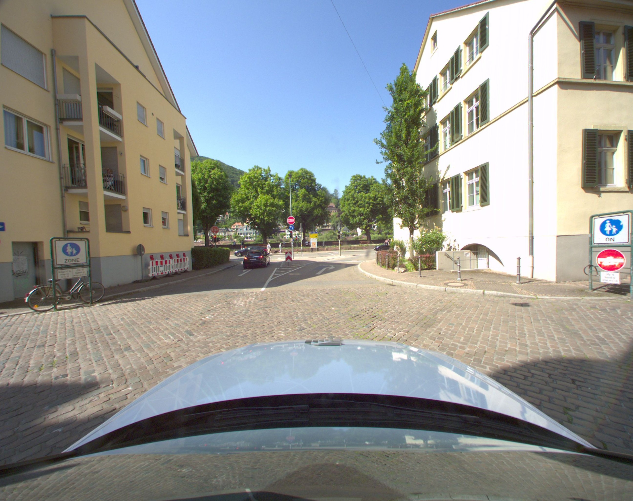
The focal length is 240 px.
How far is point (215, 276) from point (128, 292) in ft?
17.2

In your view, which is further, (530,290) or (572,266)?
(572,266)

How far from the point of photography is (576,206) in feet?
25.6

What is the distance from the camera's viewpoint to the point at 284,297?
744 centimetres

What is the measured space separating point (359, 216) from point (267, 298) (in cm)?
4220

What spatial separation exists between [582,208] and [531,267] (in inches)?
92.5

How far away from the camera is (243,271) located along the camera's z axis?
17151 mm

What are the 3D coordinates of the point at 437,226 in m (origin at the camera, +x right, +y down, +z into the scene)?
(7.06, -1.33, 14.35)

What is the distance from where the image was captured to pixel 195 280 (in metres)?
12.9

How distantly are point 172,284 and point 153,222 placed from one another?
427 centimetres

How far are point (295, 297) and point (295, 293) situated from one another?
0.77 meters

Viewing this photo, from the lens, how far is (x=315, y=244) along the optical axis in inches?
1703

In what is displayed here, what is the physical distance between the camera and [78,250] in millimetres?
7554

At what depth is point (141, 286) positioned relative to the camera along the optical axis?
1054 centimetres

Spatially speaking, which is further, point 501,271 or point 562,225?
point 501,271

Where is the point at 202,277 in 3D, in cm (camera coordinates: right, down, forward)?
(-720, 169, 1438)

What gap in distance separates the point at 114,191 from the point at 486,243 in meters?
17.3

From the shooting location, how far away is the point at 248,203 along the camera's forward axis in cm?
4278

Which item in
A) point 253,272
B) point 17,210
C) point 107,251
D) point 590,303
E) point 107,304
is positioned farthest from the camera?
point 253,272

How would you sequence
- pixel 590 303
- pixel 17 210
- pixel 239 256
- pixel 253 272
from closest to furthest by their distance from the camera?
1. pixel 590 303
2. pixel 17 210
3. pixel 253 272
4. pixel 239 256

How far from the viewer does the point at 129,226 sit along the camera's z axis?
11771 millimetres

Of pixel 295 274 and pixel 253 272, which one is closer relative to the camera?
pixel 295 274

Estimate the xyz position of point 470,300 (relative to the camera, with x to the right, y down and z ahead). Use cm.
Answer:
(407, 137, 646)
